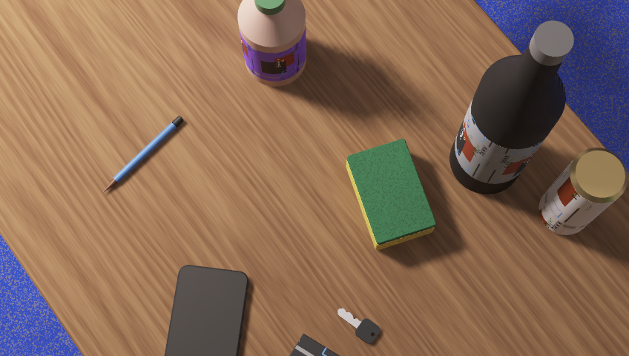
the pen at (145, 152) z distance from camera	1.002m.
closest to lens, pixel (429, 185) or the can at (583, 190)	The can at (583, 190).
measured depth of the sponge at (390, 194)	0.962m.
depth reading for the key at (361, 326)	0.953m.
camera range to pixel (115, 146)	1.012m.
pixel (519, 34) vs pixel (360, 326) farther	Pixel (519, 34).
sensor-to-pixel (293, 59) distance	0.980m.
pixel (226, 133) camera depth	1.016m.
